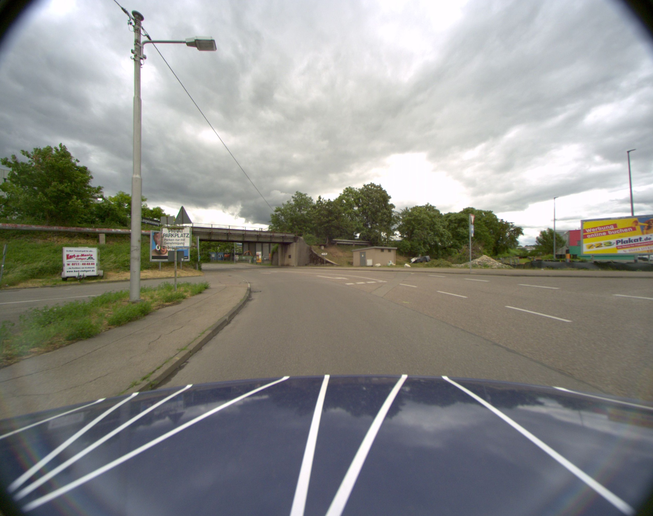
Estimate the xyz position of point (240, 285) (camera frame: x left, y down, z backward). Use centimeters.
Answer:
(593, 167, -1551)

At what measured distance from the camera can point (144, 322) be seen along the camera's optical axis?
583cm

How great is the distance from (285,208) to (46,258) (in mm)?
34319

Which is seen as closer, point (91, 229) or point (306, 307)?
point (306, 307)

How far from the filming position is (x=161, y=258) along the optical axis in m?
21.4

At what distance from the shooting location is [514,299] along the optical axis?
24.9 ft

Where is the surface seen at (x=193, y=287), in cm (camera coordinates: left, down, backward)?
(652, 131, -1109)

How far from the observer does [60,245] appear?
1981 centimetres

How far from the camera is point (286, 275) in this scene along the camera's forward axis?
2224 centimetres

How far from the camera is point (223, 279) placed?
19.9 m

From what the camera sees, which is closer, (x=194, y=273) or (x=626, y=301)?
(x=626, y=301)

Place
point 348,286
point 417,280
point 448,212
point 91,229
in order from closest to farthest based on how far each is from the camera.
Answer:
point 348,286 → point 417,280 → point 91,229 → point 448,212

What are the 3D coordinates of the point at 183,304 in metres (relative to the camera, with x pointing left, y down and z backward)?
(5.16, 1.56, -8.19)

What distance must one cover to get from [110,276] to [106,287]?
19.8ft

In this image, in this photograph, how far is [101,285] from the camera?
15016mm

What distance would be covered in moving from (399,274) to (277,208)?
38345 mm

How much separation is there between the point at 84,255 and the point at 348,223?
35.0 m

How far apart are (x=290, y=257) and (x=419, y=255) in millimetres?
31149

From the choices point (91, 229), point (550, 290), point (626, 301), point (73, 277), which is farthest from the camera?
point (91, 229)

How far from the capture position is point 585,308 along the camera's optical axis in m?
6.19

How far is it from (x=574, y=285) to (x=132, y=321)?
1649cm

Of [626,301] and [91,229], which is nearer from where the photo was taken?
[626,301]

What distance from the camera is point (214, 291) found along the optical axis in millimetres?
11641
